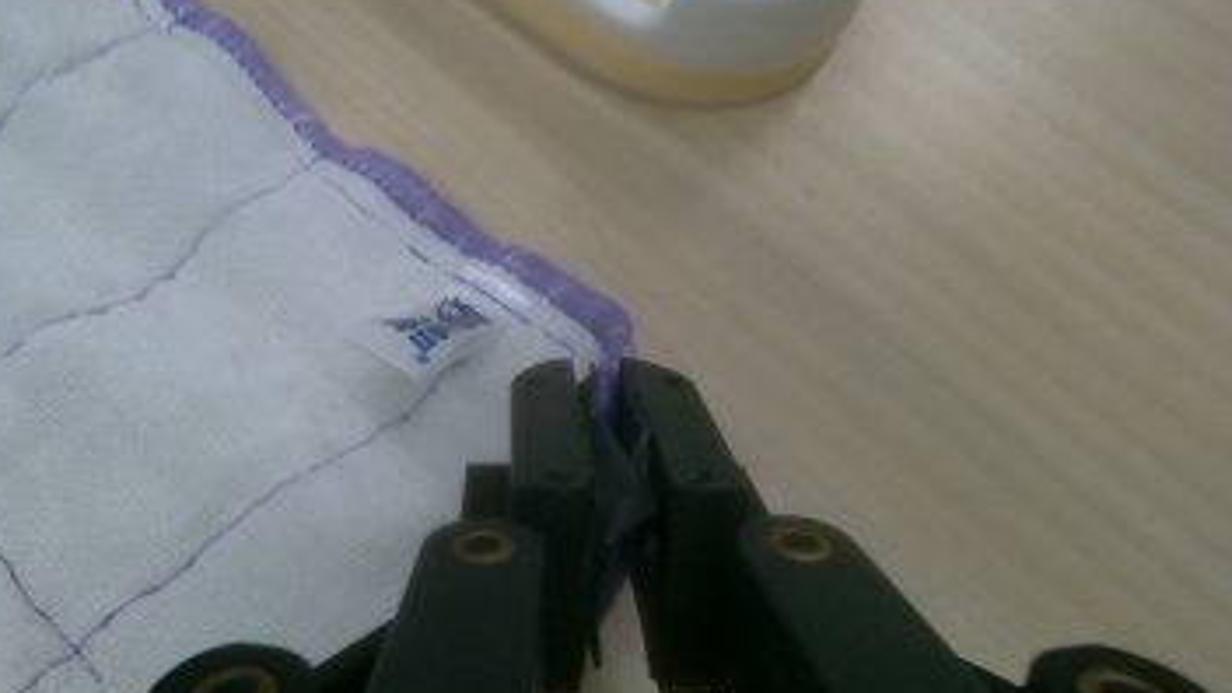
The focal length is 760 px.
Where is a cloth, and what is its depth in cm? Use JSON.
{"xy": [120, 474], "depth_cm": 9.3}
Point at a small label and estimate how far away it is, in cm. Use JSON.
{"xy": [425, 341], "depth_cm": 10.2}
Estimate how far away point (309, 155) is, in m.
0.122
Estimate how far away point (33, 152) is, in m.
0.120
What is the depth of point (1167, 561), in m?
0.117
